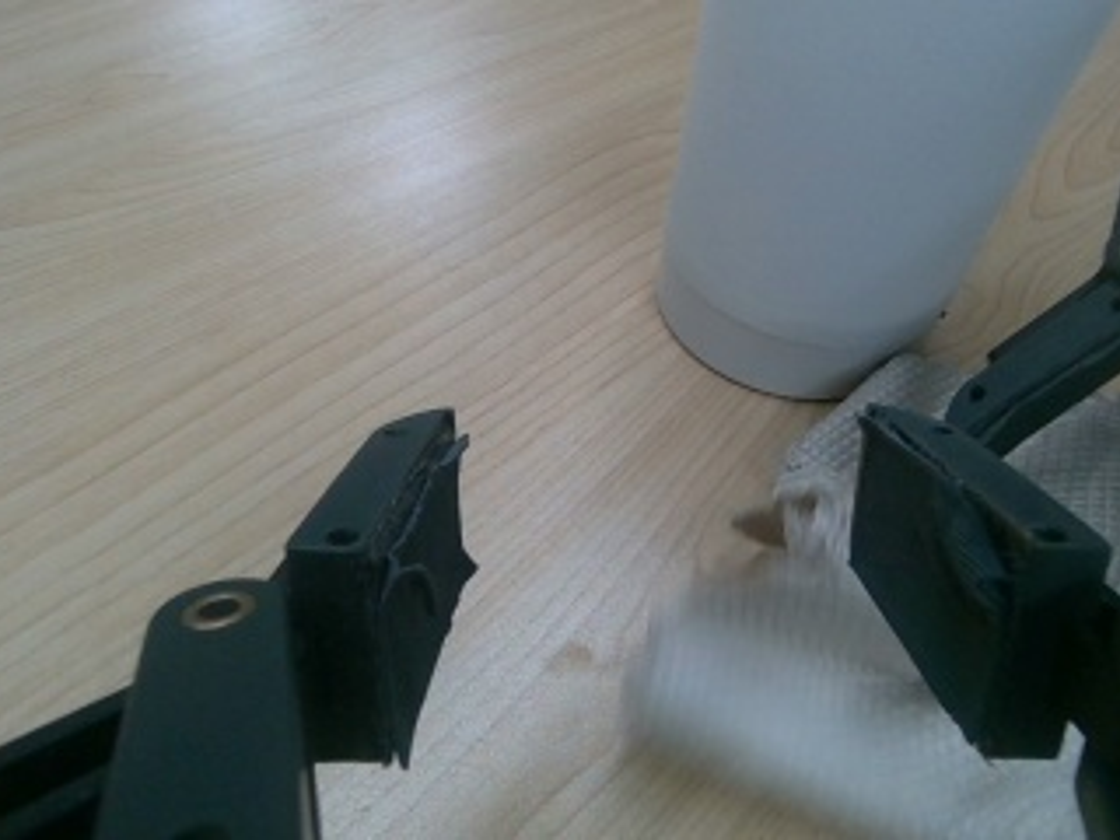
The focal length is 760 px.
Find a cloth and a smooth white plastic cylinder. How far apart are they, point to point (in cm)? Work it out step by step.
Cloth: at (778, 694), depth ≈ 16.1 cm
Smooth white plastic cylinder: at (873, 103), depth ≈ 14.7 cm
Gap across the image ≈ 12.1 cm
Depth gap = 16.1 - 14.7 = 1.4 cm
Straight-line distance = √(gap across the image² + depth gap²) = √(12.1² + 1.4²) = 12.2 cm
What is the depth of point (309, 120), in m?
0.284
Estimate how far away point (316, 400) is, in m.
0.206
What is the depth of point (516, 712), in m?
0.160
